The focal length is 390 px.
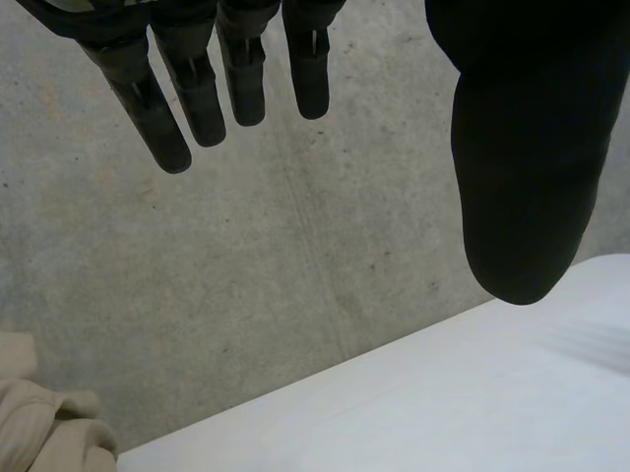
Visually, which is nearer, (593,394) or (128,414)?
(593,394)

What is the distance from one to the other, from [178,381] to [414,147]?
620mm

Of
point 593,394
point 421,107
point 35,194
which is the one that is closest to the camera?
point 593,394

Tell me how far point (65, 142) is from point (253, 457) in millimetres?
559

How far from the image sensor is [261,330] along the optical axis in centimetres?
69.4

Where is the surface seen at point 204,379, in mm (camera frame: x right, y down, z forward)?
(-194, 243, 669)

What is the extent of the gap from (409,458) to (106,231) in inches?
21.84

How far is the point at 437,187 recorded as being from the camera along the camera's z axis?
78.6 centimetres

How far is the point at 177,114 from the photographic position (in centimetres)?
66.0

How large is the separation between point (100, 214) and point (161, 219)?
9.5 centimetres

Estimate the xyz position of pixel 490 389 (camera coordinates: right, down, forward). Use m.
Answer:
(0.219, 0.189, 0.482)

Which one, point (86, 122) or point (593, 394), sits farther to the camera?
point (86, 122)

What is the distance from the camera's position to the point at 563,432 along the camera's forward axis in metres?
0.374

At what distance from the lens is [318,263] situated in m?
0.722

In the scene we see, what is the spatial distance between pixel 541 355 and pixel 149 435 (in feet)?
2.051

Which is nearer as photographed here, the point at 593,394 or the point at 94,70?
the point at 593,394

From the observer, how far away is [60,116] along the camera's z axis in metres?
0.616

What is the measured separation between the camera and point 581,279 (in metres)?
0.768

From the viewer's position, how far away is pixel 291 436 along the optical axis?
1.711 ft

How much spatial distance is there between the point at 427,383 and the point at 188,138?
1.798 feet

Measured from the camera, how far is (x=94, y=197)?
0.627 meters

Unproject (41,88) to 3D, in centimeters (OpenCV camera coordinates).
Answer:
(-43.6, -24.0, 60.9)

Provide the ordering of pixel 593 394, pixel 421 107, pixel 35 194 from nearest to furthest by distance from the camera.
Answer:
pixel 593 394, pixel 35 194, pixel 421 107
